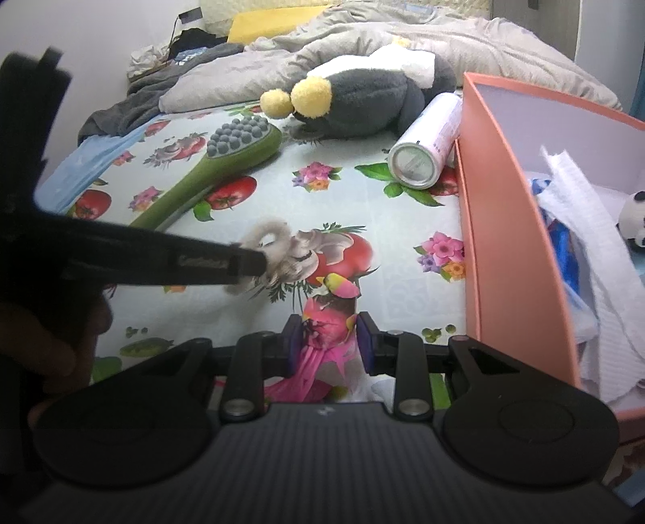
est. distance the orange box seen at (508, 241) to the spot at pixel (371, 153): 27.0 centimetres
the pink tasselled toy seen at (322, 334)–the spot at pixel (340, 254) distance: 13.2 centimetres
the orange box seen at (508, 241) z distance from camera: 13.5 centimetres
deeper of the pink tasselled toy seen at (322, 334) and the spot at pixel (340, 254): The spot at pixel (340, 254)
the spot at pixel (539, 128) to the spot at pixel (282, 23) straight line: 156.8 centimetres
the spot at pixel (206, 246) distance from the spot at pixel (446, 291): 18.4 centimetres
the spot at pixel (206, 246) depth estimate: 11.7 centimetres
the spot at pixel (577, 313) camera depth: 13.3 centimetres
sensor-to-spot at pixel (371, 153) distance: 37.4 centimetres
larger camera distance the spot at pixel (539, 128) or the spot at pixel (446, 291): The spot at pixel (539, 128)
